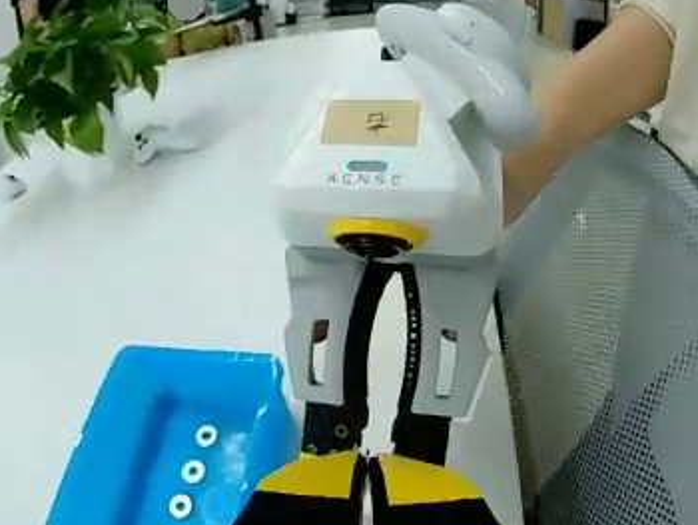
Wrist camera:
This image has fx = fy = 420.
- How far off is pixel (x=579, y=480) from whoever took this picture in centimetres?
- approx. 20.8 centimetres
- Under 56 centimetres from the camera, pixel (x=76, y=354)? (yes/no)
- yes
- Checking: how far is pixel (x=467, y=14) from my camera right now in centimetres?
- approx. 9.8 centimetres
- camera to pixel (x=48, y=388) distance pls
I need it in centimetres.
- approx. 29.4 centimetres
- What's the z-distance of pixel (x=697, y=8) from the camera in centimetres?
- approx. 14.8 centimetres
